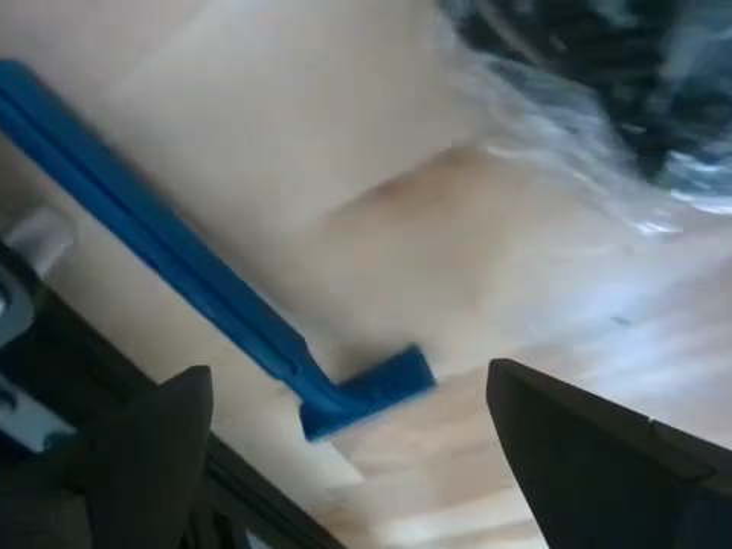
jaw tips to the thin blue razor at (176, 275) forward along the approach axis (mm)	6
offset from gripper axis to the crinkly dark packet at (610, 92) (mm)	40 to the right, then 57 up
the thin blue razor at (176, 275) sideways correction (mm)	39 to the left
Camera frame vertical offset sign from the tool axis for the thin blue razor at (176, 275)	up
